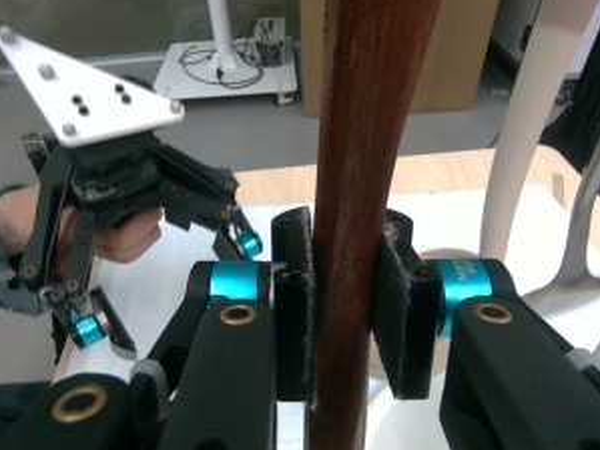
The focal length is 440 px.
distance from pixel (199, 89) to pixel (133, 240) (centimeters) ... 183
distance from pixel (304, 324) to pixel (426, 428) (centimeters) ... 28
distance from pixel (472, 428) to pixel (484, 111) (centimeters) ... 211
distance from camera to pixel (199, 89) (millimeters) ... 1980
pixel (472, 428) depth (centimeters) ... 7
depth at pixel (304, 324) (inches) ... 3
